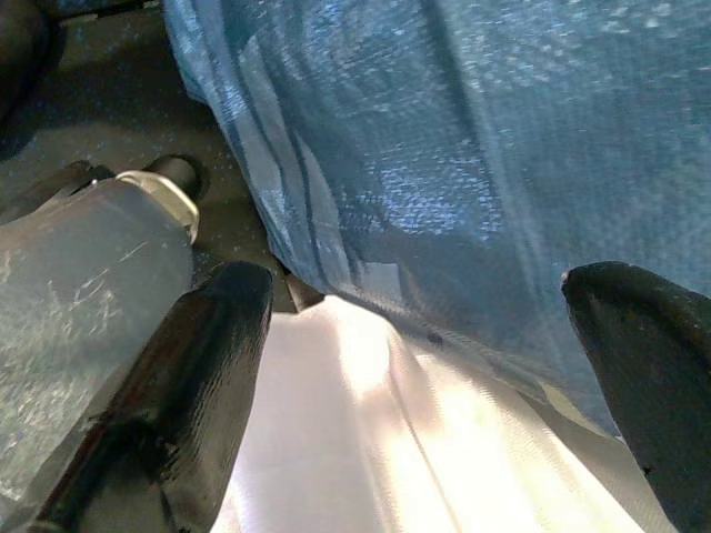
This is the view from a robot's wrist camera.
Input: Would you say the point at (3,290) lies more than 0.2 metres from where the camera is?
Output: No
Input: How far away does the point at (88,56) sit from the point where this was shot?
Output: Approximately 0.546 metres
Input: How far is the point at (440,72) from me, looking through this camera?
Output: Approximately 0.147 metres
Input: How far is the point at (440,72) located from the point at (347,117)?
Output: Approximately 0.064 metres
